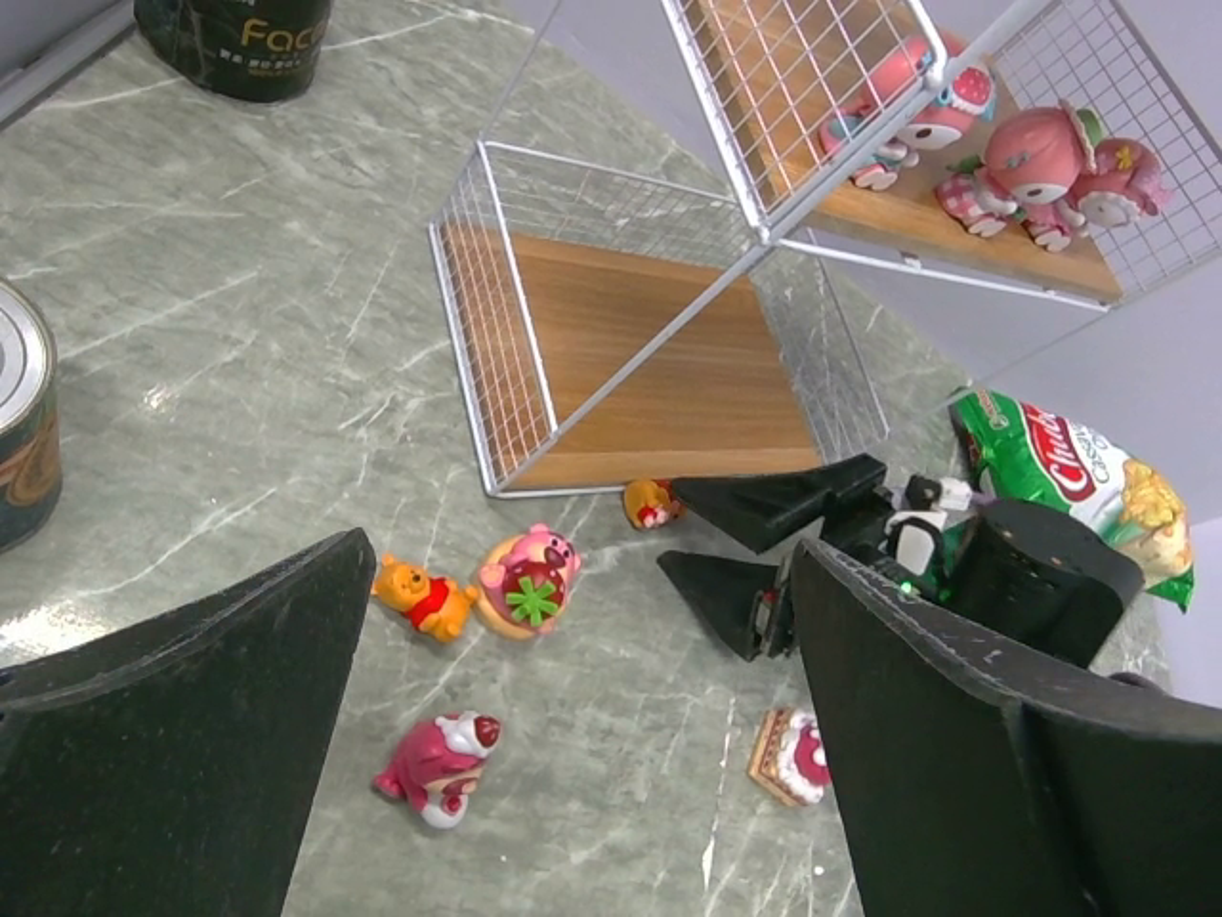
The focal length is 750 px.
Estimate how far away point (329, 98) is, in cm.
50.0
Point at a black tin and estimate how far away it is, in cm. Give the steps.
Pixel: (239, 39)
Edges: (153, 51), (319, 51)
Apparent span = 319 - 153 = 166 px
Real span ≈ 9.3 cm
Distance from the camera = focal length · real span / apparent span = 750 · 9.3 / 166 = 42.0 cm
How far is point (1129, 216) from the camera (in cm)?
36.0
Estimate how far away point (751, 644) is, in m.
0.443
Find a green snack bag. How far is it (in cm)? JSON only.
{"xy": [1070, 488], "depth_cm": 68.1}
